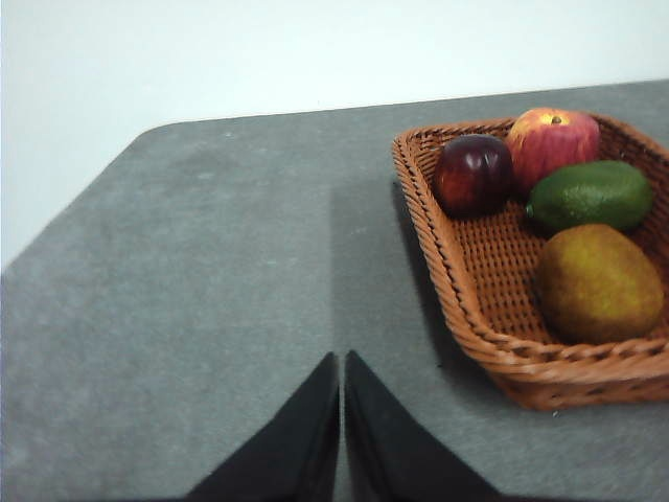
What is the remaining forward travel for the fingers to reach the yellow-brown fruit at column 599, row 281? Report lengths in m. approximately 0.119 m
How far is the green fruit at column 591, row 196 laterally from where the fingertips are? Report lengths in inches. right 6.5 in
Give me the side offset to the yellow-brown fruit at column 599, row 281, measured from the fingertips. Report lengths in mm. right 131 mm
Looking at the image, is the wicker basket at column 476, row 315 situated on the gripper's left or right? right
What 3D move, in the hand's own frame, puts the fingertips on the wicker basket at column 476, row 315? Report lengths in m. right 0.060 m; down 0.032 m; forward 0.088 m
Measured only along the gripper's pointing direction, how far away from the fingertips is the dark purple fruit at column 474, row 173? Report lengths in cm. approximately 25.0 cm
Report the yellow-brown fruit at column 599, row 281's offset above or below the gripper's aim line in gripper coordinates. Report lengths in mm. down 29 mm
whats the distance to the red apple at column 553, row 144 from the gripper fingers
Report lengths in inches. approximately 11.9 in
